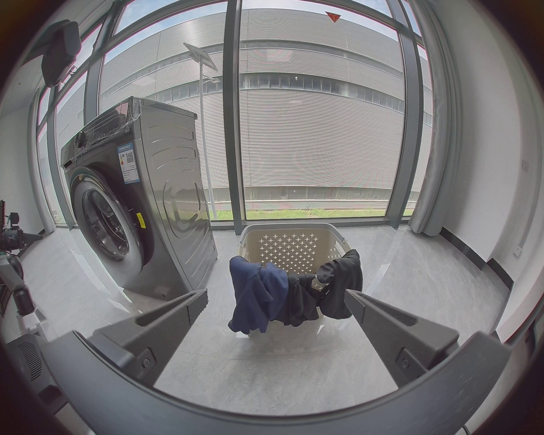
Question: Find the depth of point x=314, y=146. (in millimetres) Return JSON.
Answer: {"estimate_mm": 1019}

Question: How much is the distance from point x=314, y=146 to point x=295, y=208 in millimetres? Return JSON.
Answer: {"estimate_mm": 530}

Question: Point x=215, y=300 vs point x=295, y=208: is the first one farther from the camera? Return JSON.
Answer: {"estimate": false}

Question: Looking at this photo, what's the depth of point x=269, y=159 in millimetres? Return JSON.
Answer: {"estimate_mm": 1056}

Question: Give the 3D distance separating point x=269, y=159 and point x=138, y=256. (in millimetres) Return JSON.
Answer: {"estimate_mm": 977}

Question: Depth difference? point x=205, y=317 vs. point x=237, y=305. (in millimetres) Return JSON.
Answer: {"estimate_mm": 161}

Question: Let me know the depth of point x=138, y=256. (in millimetres) Return JSON.
Answer: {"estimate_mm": 371}

Question: I'd like to know the distance between point x=205, y=317 and point x=215, y=300. (in millimetres) Return JSON.
Answer: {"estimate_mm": 104}

